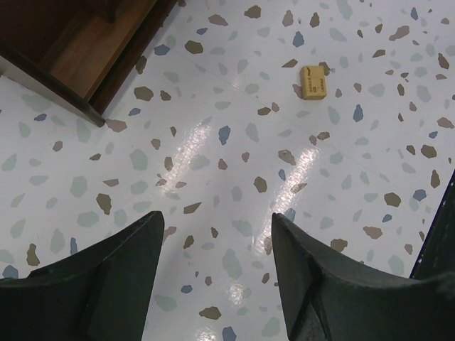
gap fingertips the wooden organiser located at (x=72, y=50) = 18.7 cm
